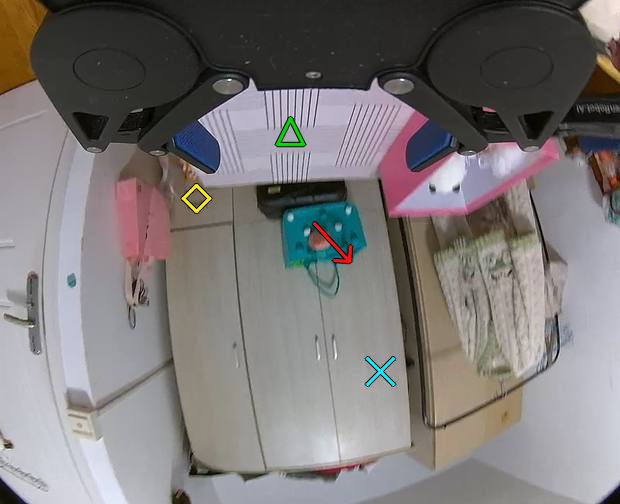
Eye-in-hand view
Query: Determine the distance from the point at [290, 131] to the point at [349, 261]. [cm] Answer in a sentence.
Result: The distance from the point at [290, 131] to the point at [349, 261] is 91 centimeters.
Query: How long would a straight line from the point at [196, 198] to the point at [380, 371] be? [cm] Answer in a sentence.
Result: The distance of the point at [196, 198] from the point at [380, 371] is about 117 centimeters.
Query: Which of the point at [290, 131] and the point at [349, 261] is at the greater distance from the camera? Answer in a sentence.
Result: Looking at the point at [290, 131] and the point at [349, 261], the one further back is the point at [349, 261].
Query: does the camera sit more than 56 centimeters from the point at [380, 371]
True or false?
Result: True.
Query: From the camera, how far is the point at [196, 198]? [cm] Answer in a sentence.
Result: From the lens, the point at [196, 198] is about 130 centimeters away.
